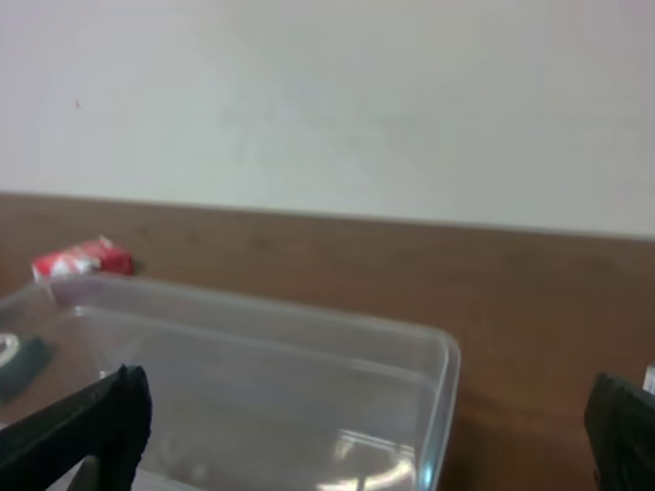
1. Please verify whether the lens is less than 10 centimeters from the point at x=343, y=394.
no
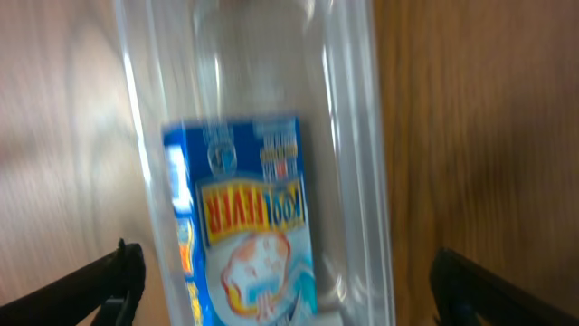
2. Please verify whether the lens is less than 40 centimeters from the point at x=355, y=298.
yes
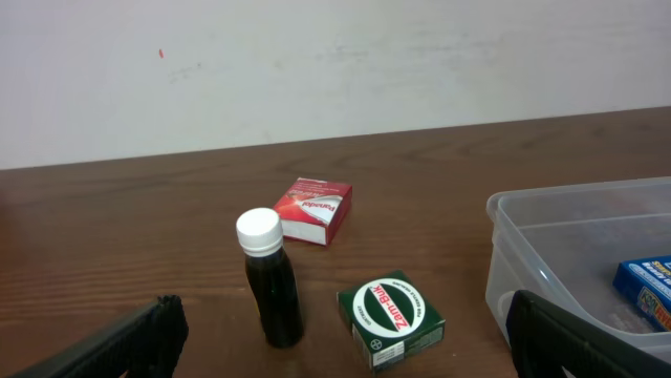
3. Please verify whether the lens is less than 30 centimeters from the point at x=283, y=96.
no
